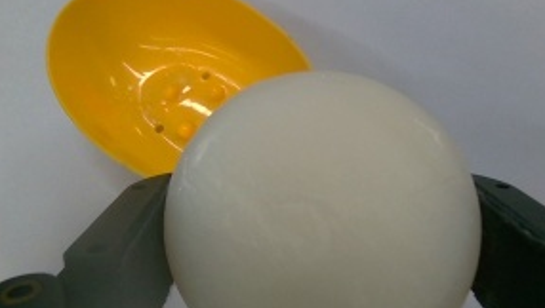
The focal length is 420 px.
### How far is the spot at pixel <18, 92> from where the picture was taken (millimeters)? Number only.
240

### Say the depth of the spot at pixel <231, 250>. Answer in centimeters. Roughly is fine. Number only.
7

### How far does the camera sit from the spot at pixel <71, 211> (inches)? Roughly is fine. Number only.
8

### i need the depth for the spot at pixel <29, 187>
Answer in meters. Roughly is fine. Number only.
0.22

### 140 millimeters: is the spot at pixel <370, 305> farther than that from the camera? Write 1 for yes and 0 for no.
0

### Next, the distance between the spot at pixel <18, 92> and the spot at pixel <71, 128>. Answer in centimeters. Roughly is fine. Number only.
5

